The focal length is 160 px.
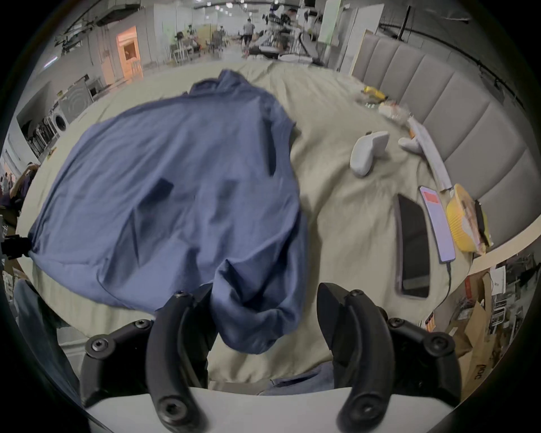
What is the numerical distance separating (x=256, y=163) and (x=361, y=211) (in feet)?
0.477

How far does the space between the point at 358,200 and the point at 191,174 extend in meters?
0.220

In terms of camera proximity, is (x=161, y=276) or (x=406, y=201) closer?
(x=161, y=276)

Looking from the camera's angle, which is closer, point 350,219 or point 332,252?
point 332,252

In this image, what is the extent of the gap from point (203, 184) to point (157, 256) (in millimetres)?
98

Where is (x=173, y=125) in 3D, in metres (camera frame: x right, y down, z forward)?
(-0.182, -0.171, 0.233)

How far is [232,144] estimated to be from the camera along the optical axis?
0.216m

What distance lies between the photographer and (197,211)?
6.37 inches

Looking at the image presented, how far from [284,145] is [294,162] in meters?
0.032

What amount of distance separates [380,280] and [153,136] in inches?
16.01

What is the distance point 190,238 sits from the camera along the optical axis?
147mm

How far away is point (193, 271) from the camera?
0.434 ft

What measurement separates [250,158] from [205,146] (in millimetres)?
77

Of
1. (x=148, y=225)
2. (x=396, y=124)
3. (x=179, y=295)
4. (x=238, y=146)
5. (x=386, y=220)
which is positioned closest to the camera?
(x=179, y=295)

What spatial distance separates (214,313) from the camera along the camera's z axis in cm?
8.3

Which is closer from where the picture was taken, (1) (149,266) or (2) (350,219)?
(1) (149,266)

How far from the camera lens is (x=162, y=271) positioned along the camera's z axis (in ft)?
0.419

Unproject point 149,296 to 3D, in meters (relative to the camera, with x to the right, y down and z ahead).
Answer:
(-0.117, 0.076, 0.113)

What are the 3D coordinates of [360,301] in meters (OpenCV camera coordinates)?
(0.047, 0.044, 0.069)

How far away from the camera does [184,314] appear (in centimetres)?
6.1

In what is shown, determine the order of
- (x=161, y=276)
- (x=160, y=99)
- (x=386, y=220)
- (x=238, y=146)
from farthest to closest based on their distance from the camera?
(x=160, y=99) > (x=238, y=146) > (x=386, y=220) > (x=161, y=276)

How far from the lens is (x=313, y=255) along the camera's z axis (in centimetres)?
15.1

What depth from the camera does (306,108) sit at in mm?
294
